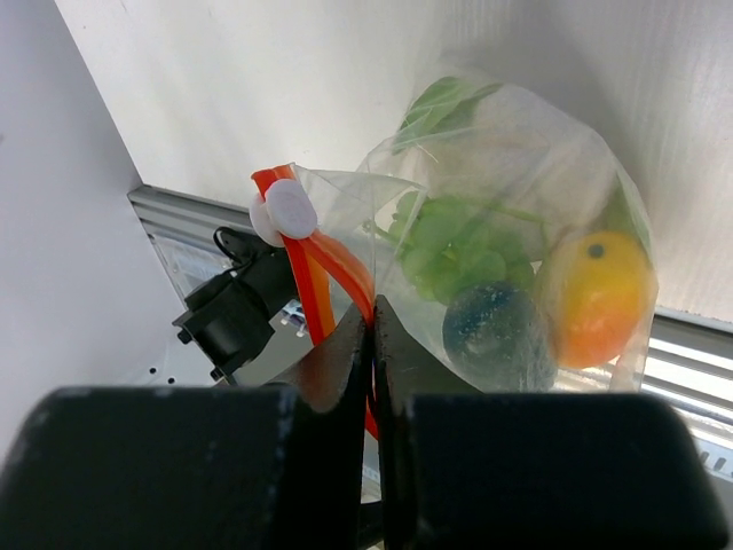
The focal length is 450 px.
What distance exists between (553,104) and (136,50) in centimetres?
41.6

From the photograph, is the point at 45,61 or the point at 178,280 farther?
the point at 178,280

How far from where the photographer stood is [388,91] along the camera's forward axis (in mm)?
327

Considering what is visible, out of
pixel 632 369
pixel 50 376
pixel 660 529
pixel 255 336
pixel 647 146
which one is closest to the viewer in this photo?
pixel 660 529

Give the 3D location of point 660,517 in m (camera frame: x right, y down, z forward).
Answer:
(0.019, 0.015, 0.025)

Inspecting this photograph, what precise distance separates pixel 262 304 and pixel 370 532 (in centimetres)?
36.5

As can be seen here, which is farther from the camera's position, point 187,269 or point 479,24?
point 187,269

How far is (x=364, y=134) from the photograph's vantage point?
36.6 centimetres

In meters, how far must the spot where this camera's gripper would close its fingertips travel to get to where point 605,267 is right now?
0.169

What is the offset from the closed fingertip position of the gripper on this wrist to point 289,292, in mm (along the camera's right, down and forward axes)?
(-75, 8, 349)

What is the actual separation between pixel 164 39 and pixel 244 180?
5.95 inches

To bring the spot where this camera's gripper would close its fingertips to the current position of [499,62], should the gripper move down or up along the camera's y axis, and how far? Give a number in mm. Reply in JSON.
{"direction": "up", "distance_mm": 149}

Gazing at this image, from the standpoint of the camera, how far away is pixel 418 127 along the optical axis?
0.320m

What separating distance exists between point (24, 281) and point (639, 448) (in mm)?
693

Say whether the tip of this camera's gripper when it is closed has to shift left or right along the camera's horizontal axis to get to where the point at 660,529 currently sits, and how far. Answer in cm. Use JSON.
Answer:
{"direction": "right", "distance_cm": 2.0}

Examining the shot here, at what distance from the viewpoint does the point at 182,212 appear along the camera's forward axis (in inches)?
22.95

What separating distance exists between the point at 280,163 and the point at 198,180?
0.143 meters

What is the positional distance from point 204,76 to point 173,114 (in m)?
0.084

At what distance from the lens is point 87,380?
0.663 metres

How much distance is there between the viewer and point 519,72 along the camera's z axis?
27.0cm

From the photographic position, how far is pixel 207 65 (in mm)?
411

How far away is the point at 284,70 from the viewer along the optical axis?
36.7 cm

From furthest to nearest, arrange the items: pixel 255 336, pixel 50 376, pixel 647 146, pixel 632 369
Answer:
pixel 50 376, pixel 255 336, pixel 632 369, pixel 647 146

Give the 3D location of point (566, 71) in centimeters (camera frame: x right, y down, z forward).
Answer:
(12.7, -11.9, 25.6)

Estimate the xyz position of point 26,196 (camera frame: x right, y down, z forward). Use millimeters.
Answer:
(-404, -91, 540)

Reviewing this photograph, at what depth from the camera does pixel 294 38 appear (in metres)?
0.342

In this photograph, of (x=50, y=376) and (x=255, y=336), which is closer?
(x=255, y=336)
